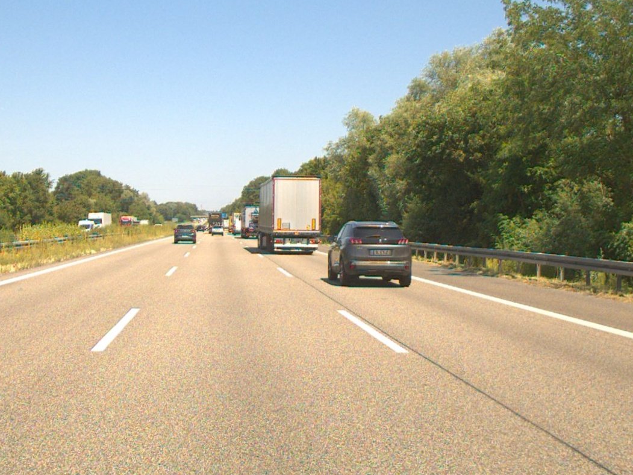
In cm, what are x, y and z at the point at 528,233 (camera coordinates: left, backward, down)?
(-873, -4107, -17)

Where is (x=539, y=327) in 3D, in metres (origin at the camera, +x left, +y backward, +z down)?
(-3.41, -15.25, 1.30)

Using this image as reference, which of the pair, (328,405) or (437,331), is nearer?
(328,405)

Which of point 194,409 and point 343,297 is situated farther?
point 343,297

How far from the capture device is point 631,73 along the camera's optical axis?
117ft

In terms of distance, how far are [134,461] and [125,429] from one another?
982 millimetres

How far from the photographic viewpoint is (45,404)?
808 cm

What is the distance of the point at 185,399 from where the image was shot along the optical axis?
8.40 metres

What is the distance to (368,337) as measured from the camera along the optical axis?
1338 centimetres

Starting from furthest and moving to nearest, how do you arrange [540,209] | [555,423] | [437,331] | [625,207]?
[540,209] > [625,207] > [437,331] > [555,423]

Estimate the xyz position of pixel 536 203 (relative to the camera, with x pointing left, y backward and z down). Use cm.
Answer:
(-961, -4356, -144)

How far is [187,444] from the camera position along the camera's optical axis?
6693 mm

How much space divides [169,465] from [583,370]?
229 inches

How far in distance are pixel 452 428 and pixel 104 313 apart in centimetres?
1016

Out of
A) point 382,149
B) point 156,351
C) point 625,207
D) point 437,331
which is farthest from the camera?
point 382,149

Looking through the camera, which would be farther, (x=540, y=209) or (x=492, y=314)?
(x=540, y=209)

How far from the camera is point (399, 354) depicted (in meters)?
11.7

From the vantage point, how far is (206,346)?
12182 millimetres

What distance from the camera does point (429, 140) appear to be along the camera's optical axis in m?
51.5

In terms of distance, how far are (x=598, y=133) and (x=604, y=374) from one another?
24097mm

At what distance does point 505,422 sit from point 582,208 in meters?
28.9

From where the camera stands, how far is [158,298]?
19.9 m

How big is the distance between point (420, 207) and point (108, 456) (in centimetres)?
5443
